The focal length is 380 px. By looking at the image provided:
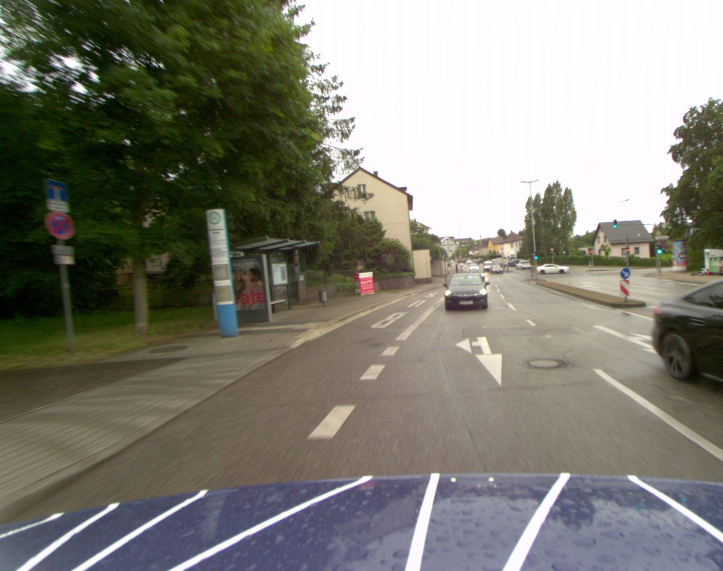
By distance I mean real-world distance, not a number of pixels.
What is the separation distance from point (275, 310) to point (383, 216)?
24.4 metres

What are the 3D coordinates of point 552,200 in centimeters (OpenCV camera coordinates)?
(3890, -1714, 7172)

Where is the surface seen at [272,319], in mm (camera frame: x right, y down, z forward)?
(-3228, 1298, 15875)

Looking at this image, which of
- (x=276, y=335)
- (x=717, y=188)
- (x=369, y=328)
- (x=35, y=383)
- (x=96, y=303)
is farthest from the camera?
(x=717, y=188)

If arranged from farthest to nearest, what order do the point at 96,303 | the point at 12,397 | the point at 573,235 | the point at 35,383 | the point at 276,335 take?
the point at 573,235
the point at 96,303
the point at 276,335
the point at 35,383
the point at 12,397

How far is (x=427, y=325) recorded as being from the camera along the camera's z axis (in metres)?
12.0

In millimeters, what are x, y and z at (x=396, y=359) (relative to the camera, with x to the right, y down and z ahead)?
(786, 1496, 7798)

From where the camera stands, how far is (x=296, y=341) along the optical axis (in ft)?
34.0

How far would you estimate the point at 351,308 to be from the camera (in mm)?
17867

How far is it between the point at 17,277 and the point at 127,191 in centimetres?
679

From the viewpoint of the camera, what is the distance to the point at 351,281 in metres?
28.9

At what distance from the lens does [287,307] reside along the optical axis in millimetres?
20380

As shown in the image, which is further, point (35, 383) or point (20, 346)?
point (20, 346)

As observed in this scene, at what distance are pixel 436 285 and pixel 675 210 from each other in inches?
1032

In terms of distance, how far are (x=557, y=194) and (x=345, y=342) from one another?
77443 mm

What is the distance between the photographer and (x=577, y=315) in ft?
41.4

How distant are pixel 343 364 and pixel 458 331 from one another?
4337mm

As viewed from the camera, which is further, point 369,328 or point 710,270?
point 710,270

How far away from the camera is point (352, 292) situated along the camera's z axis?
2743cm

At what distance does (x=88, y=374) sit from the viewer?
28.5 feet

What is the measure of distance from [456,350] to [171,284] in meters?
15.3

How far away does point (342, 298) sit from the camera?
83.7 feet

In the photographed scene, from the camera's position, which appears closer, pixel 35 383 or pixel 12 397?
pixel 12 397
